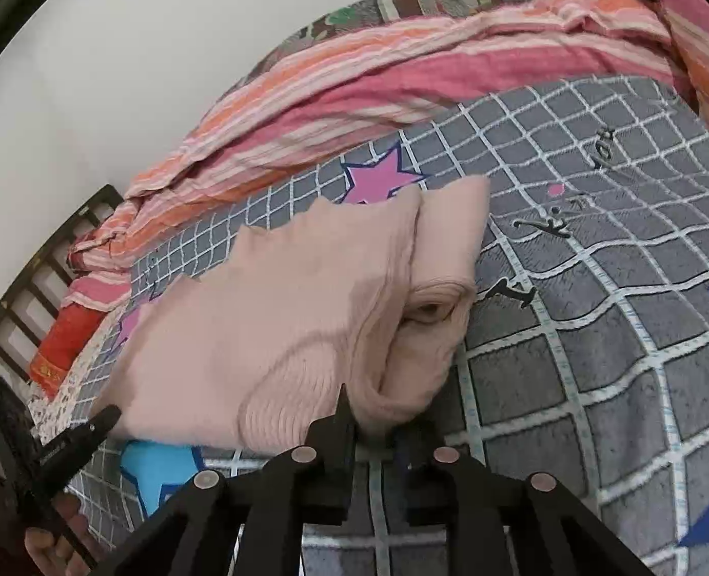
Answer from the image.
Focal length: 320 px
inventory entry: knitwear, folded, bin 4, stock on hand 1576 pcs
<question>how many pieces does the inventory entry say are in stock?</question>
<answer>the entry lists 1576 pcs in stock.</answer>
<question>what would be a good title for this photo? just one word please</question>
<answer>folding</answer>
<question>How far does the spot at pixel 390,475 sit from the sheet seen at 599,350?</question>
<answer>4.0 in</answer>
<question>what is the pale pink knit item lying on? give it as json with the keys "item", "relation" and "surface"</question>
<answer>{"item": "pale pink knit item", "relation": "on", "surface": "grey checked bedsheet"}</answer>
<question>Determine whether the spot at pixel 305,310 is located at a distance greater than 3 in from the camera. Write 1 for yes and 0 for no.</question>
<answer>1</answer>
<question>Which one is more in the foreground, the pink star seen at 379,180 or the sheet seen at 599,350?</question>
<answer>The sheet</answer>
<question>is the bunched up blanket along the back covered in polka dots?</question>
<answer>no, the bunched up blanket has stripes rather than polka dots.</answer>
